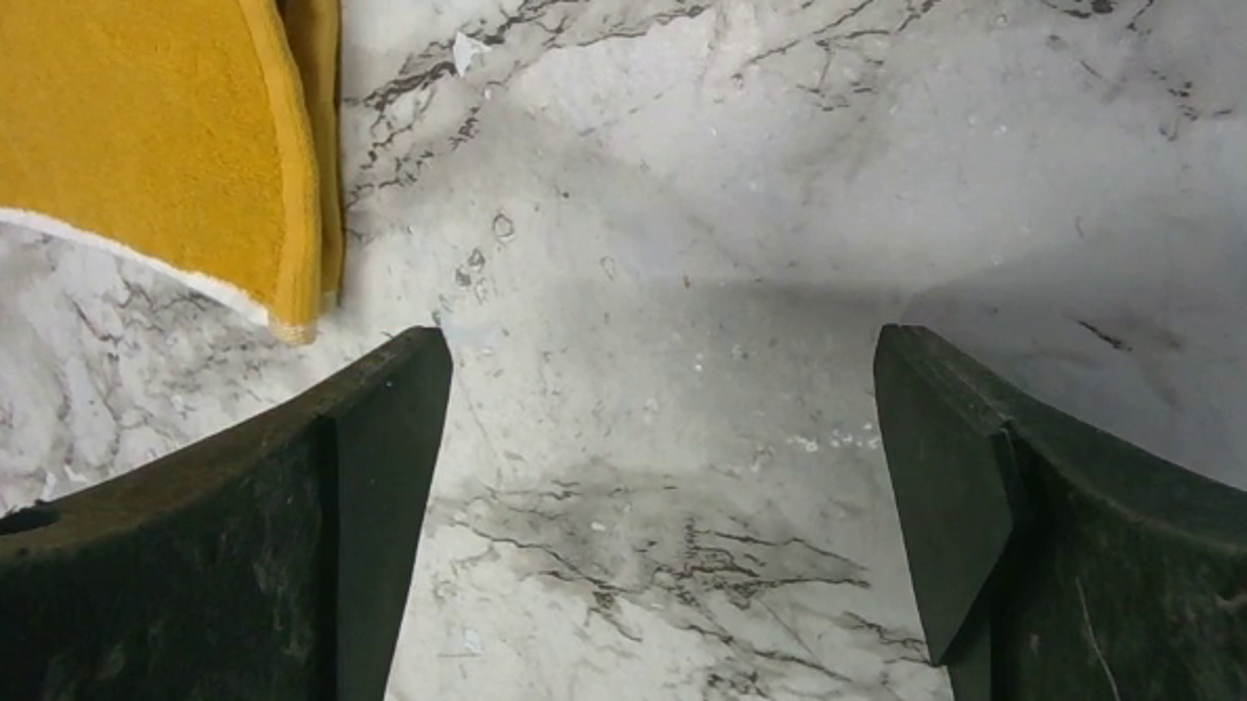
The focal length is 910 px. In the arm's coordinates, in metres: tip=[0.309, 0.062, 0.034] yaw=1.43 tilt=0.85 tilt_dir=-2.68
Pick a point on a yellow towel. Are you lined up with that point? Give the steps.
Yellow towel: at (72, 72)
Where the gripper would land, going straight down: (735, 308)
Gap right in the picture ≈ -0.204 m
Gap up in the picture ≈ 0.040 m
Picture right, in the arm's axes = (cos(yaw), sin(yaw)) = (cos(1.43), sin(1.43)) = (0.140, 0.990)
Picture up, in the arm's axes = (-sin(yaw), cos(yaw)) = (-0.990, 0.140)
Move = gap right × picture right + gap up × picture up = -0.204 × (0.140, 0.990) + 0.040 × (-0.990, 0.140) = (-0.068, -0.196) m
Goal = tip + move = (0.309, 0.062) + (-0.068, -0.196) = (0.241, -0.134) m
Distance to move = √((-0.068)² + (-0.196)²) = 0.207 m
Lined up (within 0.02 m)? 0.207 ≥ 0.02, so no
